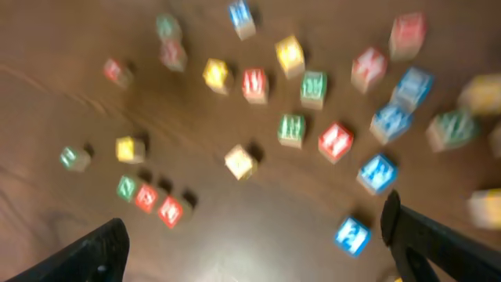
Of the red-edged cube at (337, 138) and the block at (290, 50), the manipulator's fingertips sit nearer to the red-edged cube.
From the end effector fingertips to the blue-lettered cube at (411, 90) it is 29.1 cm.
